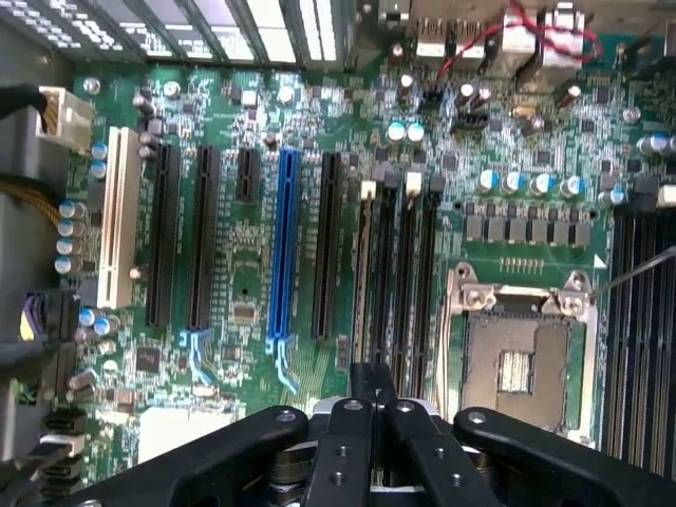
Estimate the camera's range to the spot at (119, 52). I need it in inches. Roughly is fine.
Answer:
8 in
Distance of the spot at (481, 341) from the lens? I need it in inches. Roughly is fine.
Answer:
8 in
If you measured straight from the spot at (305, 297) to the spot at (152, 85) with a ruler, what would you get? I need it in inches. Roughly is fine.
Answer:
5 in
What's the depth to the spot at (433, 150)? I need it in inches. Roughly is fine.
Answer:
8 in
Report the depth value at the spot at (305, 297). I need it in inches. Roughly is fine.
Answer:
8 in
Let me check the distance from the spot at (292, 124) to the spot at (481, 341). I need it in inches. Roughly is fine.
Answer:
6 in
